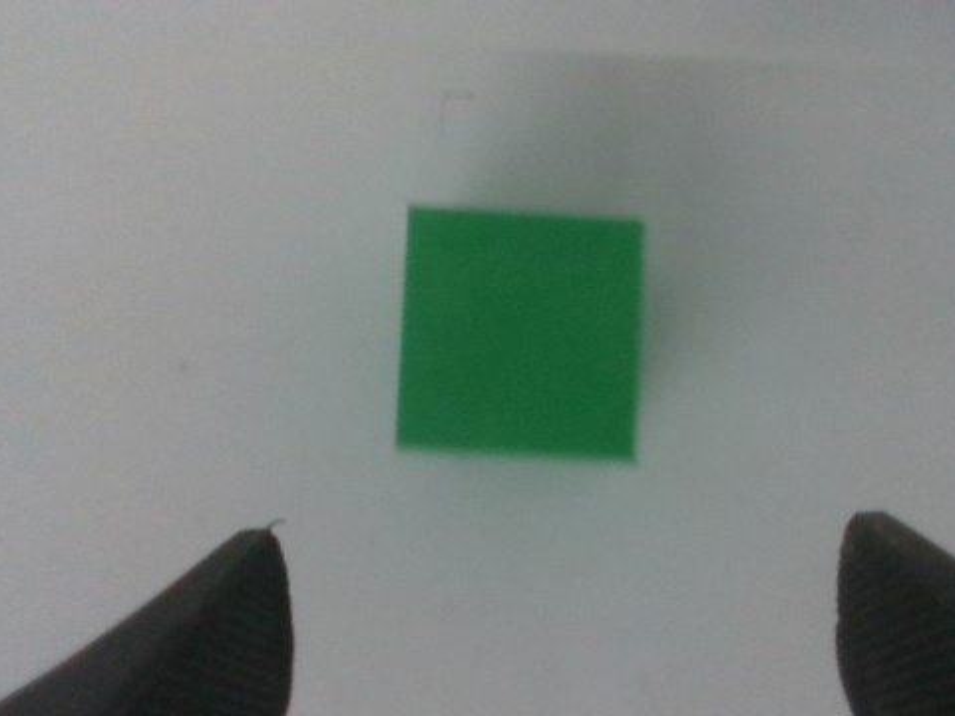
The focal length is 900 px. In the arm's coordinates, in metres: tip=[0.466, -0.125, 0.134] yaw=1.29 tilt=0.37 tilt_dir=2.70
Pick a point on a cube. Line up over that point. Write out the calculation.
Cube: pixel (524, 331)
Spot straight below the gripper: (525, 479)
Gap right in the picture: about -0.001 m
Gap up in the picture: about 0.037 m
Picture right, in the arm's axes = (cos(yaw), sin(yaw)) = (cos(1.29), sin(1.29)) = (0.277, 0.961)
Picture up, in the arm's axes = (-sin(yaw), cos(yaw)) = (-0.961, 0.277)
Move = gap right * picture right + gap up * picture up = -0.001 * (0.277, 0.961) + 0.037 * (-0.961, 0.277) = (-0.036, 0.009) m
Target = tip + move = (0.466, -0.125) + (-0.036, 0.009) = (0.430, -0.116) m
Length of the move = sqrt((-0.036)^2 + 0.009^2) = 0.037 m
Lined up already (within 0.02 m)? 0.037 >= 0.02, so no
